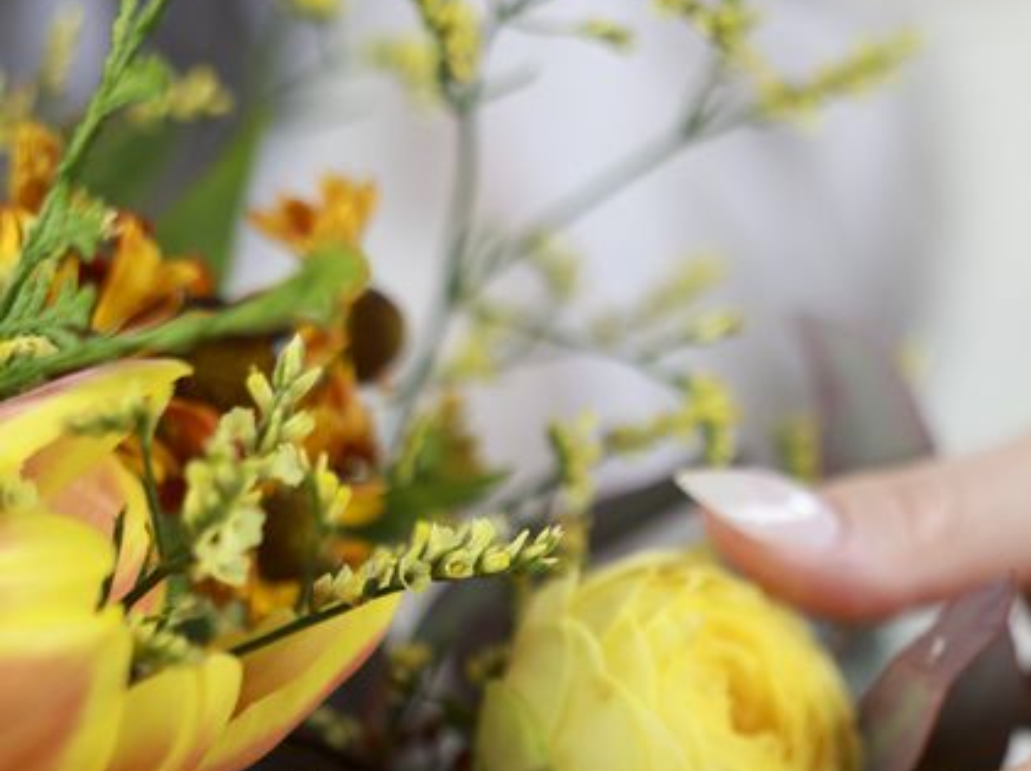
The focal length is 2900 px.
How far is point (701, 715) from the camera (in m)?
0.325
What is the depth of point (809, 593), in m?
0.386
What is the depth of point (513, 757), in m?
0.325
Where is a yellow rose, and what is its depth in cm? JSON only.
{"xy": [664, 725], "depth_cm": 32.1}
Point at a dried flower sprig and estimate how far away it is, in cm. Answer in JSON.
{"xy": [248, 468], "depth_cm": 26.4}
